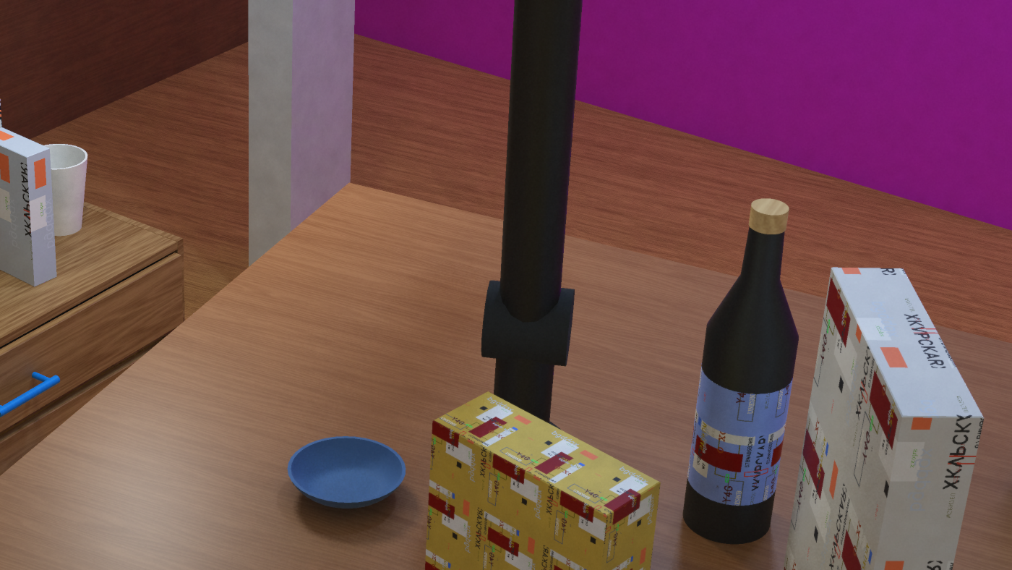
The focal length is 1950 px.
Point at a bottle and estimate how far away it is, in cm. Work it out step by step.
Position in the image: (744, 393)
Opposite edges: (702, 365), (792, 377)
Size in the image = sqrt((792 - 702)**2 + (377 - 365)**2) = 91 px
True size ~ 7.4 cm
Depth = focal length * true size / size in the image = 1950 * 7.4 / 91 = 158.6 cm
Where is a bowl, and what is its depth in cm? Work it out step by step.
Position in the image: (346, 471)
Opposite edges: (288, 472), (405, 472)
Size in the image = 405 - 288 = 117 px
True size ~ 10.1 cm
Depth = focal length * true size / size in the image = 1950 * 10.1 / 117 = 168.3 cm
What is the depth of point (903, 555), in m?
1.351
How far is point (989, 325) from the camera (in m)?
3.927
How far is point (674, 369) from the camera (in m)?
1.910
